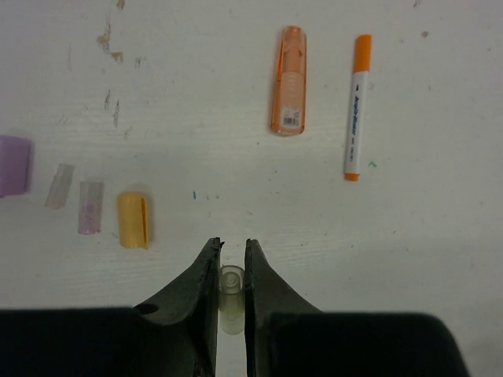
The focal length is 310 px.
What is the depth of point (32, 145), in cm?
22.0
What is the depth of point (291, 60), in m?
0.239
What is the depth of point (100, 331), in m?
0.031
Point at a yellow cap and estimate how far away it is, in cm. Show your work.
Pixel: (134, 214)
Edges: (131, 191), (134, 247)
Size in the image = sqrt((134 - 131)^2 + (247 - 191)^2) = 56 px
Actual size ≈ 4.1 cm
Distance = focal length * actual size / size in the image = 310 * 4.1 / 56 = 22.7 cm
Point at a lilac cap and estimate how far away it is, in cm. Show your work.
Pixel: (14, 148)
Edges: (15, 137), (15, 194)
Size in the image = 194 - 137 = 57 px
Actual size ≈ 4.0 cm
Distance = focal length * actual size / size in the image = 310 * 4.0 / 57 = 21.8 cm
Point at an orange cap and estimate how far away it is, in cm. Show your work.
Pixel: (364, 41)
Edges: (361, 70), (364, 34)
Size in the image = sqrt((364 - 361)^2 + (70 - 34)^2) = 36 px
Actual size ≈ 3.0 cm
Distance = focal length * actual size / size in the image = 310 * 3.0 / 36 = 25.8 cm
